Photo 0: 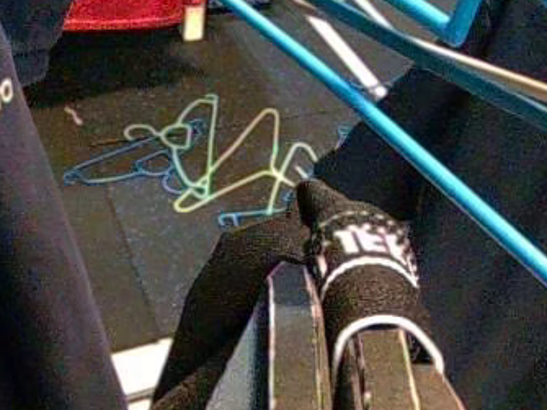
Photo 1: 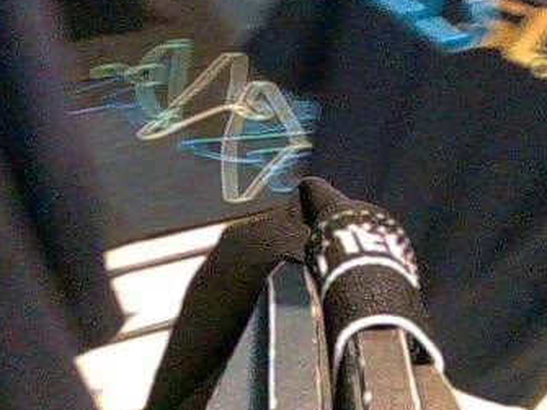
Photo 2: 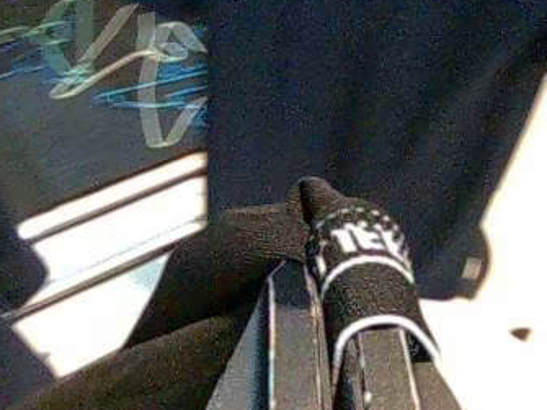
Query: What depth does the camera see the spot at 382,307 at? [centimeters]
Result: 8.3 cm
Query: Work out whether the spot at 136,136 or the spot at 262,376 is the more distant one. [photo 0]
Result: the spot at 136,136
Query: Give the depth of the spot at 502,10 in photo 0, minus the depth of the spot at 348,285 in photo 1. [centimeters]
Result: 32.6 cm
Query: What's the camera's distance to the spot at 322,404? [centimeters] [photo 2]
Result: 7.2 cm
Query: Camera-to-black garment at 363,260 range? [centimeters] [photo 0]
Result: 9.6 cm
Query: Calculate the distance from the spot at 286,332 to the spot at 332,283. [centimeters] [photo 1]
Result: 1.2 cm
